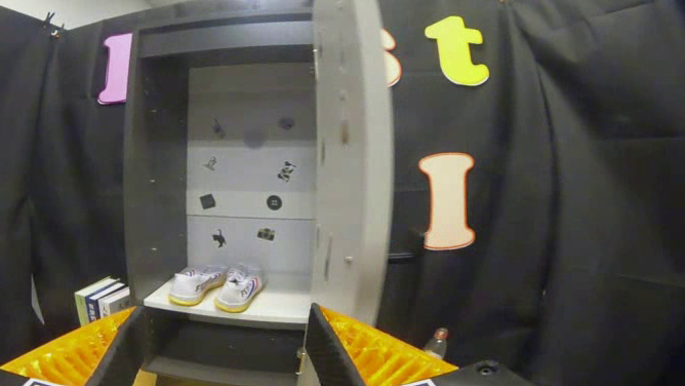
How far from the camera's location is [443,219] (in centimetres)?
100.4

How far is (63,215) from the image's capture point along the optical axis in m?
0.793

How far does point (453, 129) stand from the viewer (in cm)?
100.1

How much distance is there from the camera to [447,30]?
1.002m

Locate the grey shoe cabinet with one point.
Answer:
[156, 187]

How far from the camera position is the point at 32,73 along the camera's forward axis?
0.708 metres

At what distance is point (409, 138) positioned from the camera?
1.009 m

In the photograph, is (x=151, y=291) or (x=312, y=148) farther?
(x=312, y=148)

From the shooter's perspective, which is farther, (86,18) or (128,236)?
(86,18)

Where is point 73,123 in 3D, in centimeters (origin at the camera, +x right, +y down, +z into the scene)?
(-84.0, -25.8, 79.7)

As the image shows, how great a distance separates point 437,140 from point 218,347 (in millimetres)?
888

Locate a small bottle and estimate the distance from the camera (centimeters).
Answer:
[439, 341], 75.8 centimeters

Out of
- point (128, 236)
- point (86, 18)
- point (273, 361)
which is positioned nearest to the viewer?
point (128, 236)

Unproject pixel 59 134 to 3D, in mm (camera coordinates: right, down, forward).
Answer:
(-884, -215, 779)

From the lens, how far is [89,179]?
0.813 m

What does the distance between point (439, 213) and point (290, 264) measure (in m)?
0.483

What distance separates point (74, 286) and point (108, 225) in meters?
0.306

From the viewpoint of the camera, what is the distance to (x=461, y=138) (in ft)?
3.277

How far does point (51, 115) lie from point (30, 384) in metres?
1.185
